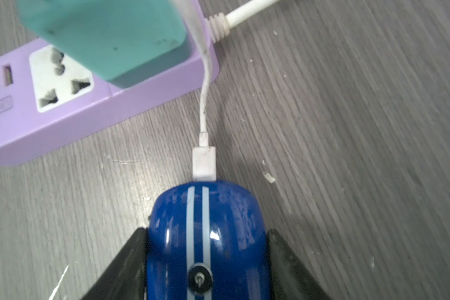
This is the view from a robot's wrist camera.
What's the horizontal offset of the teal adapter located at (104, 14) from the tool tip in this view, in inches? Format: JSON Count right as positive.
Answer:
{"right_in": -1.3}
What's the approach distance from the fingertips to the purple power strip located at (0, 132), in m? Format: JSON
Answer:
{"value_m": 0.026}
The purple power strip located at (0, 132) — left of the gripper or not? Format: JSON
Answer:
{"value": true}
